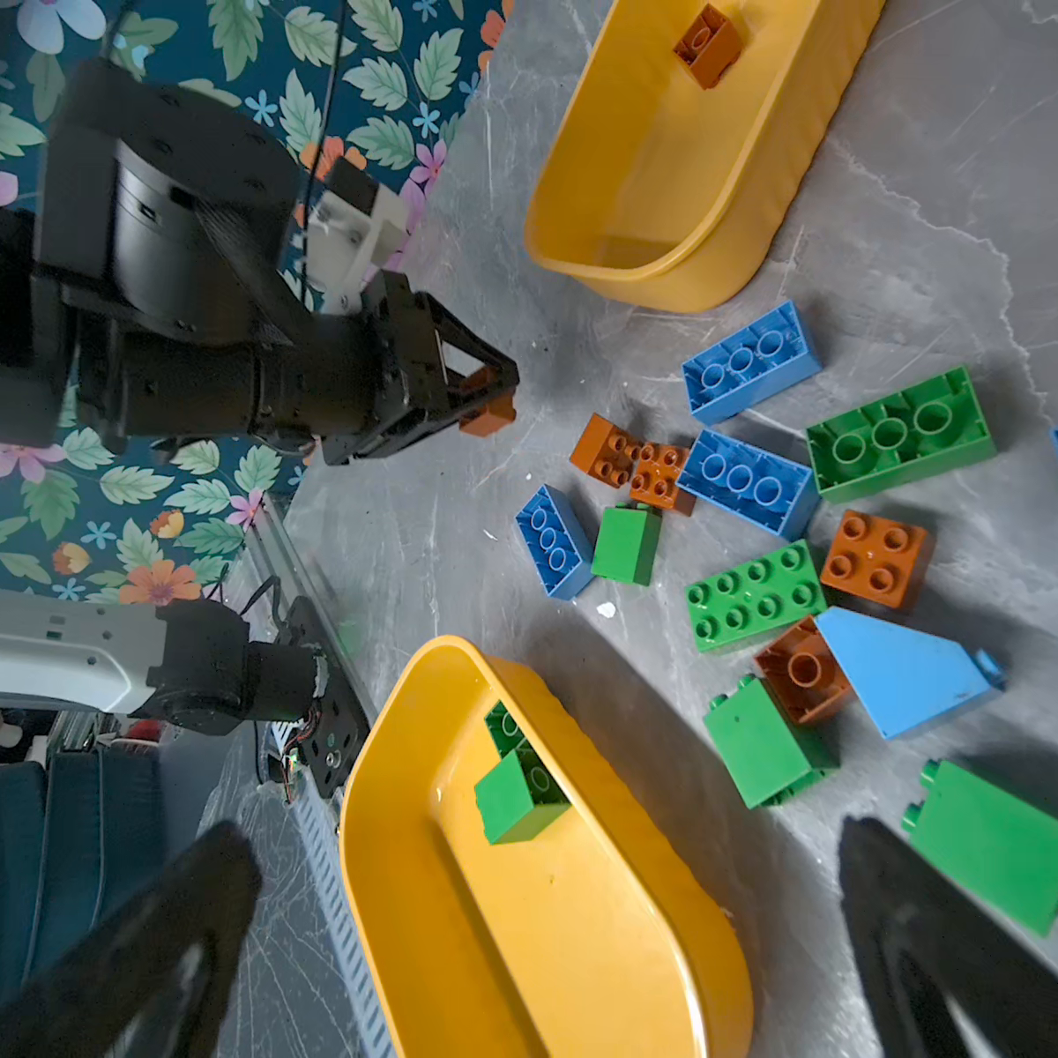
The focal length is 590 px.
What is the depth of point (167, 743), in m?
0.781
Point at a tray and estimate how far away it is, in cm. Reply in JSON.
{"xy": [556, 942], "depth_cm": 31.8}
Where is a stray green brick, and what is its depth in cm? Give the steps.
Position in the image: (768, 592)
Endpoints: (692, 625), (817, 574)
Size in pixels = sqrt((817 - 692)^2 + (625 - 574)^2) = 135 px
Actual size ≈ 5.9 cm
Distance = focal length * actual size / size in pixels = 590 * 5.9 / 135 = 25.8 cm
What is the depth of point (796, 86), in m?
0.283
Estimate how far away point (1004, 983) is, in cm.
6.3
